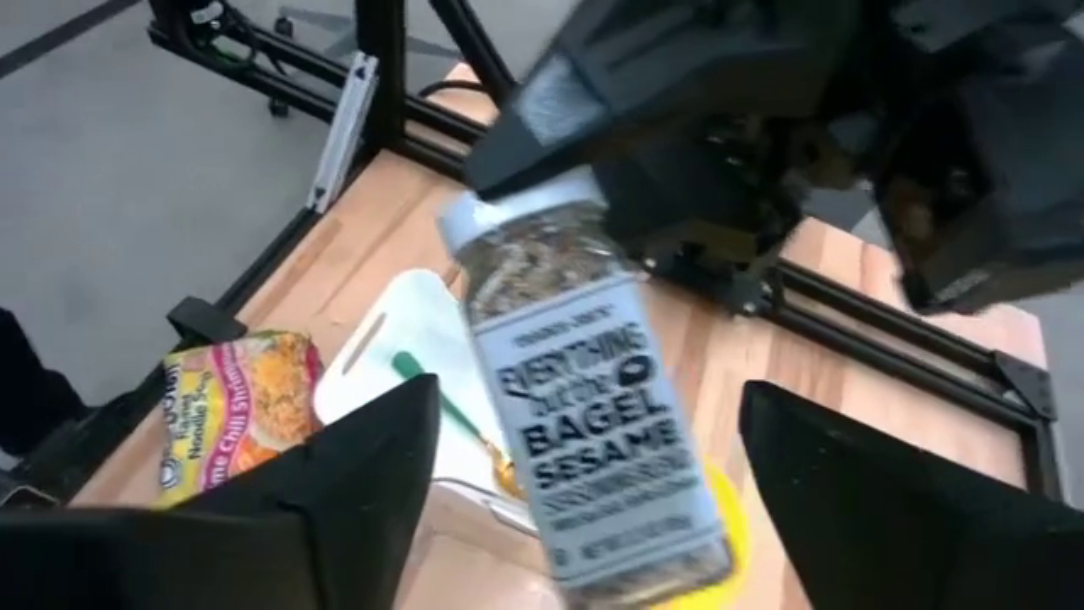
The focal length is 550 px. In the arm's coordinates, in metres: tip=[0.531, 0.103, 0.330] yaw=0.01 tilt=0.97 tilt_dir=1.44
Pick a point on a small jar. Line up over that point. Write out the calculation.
Small jar: at (630, 526)
Where the gripper would land: (573, 433)
Error right in the image ≈ 0.015 m
Error up in the image ≈ -0.017 m
Image right, in the arm's axes = (cos(yaw), sin(yaw)) = (cos(0.01), sin(0.01)) = (1.000, 0.010)
Image up, in the arm's axes = (-sin(yaw), cos(yaw)) = (-0.010, 1.000)
Move = error right × image right + error up × image up = 0.015 × (1.000, 0.010) + (-0.017) × (-0.010, 1.000) = (0.015, -0.017) m
Goal = tip + move = (0.531, 0.103) + (0.015, -0.017) = (0.546, 0.086) m
Distance to move = √(0.015² + (-0.017)²) = 0.023 m
Already lined up (within 0.02 m)? 0.023 ≥ 0.02, so no
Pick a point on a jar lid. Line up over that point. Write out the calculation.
Jar lid: at (471, 217)
Where the gripper would land: (573, 433)
Error right in the image ≈ -0.028 m
Error up in the image ≈ 0.043 m
Image right, in the arm's axes = (cos(yaw), sin(yaw)) = (cos(0.01), sin(0.01)) = (1.000, 0.010)
Image up, in the arm's axes = (-sin(yaw), cos(yaw)) = (-0.010, 1.000)
Move = error right × image right + error up × image up = -0.028 × (1.000, 0.010) + 0.043 × (-0.010, 1.000) = (-0.028, 0.043) m
Goal = tip + move = (0.531, 0.103) + (-0.028, 0.043) = (0.503, 0.146) m
Distance to move = √((-0.028)² + 0.043²) = 0.051 m
Already lined up (within 0.02 m)? 0.051 ≥ 0.02, so no
